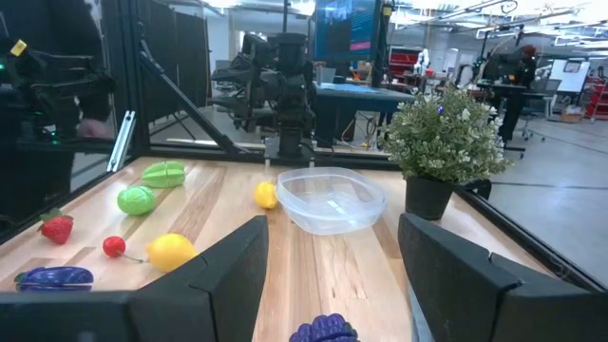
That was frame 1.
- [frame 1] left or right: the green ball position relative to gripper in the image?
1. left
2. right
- 1
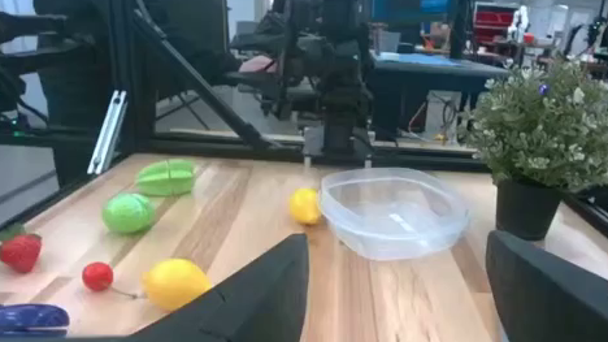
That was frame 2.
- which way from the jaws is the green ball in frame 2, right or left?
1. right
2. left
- 2
